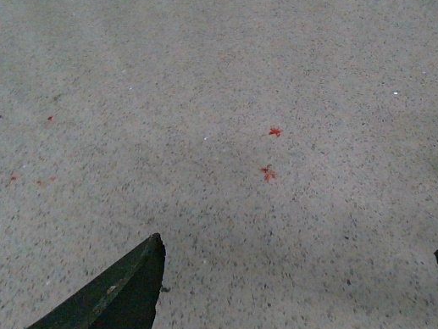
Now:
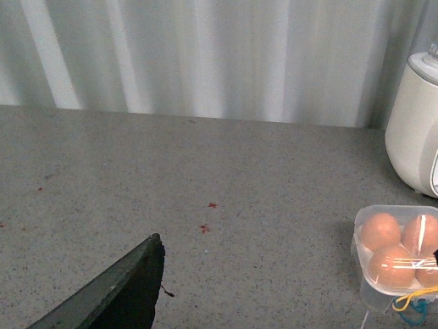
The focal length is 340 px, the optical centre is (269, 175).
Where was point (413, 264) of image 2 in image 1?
out of view
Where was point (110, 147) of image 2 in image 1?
[128, 43]
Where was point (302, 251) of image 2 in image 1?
[415, 209]
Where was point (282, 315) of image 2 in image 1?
[394, 323]
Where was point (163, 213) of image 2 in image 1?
[209, 148]
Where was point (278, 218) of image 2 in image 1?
[372, 150]
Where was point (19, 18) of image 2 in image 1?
out of view
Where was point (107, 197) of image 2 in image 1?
[132, 125]
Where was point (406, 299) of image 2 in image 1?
out of view
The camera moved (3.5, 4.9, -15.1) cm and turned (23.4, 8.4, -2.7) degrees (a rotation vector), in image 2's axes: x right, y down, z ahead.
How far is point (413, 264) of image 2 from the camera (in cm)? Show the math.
Same point in image 1: out of view, so can't triangulate
Depth by eye: about 30.7 cm
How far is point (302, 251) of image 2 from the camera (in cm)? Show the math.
Same point in image 1: (415, 209)
Lens distortion: small
Corrected for the turn = (415, 209) rotated by (-23.4, -8.4, 2.7) degrees = (369, 365)
Shift in y = 365 - 251 = 114 px
Pixels from centre = 365 - 175 = 190 px
Depth = (focal length * move down - pixels from centre * move ahead) / shift = (340 * 4.9 - 190 * (-15.1)) / 114 = (1666 - (-2869)) / 114 = 4535 / 114 = 39.8 cm
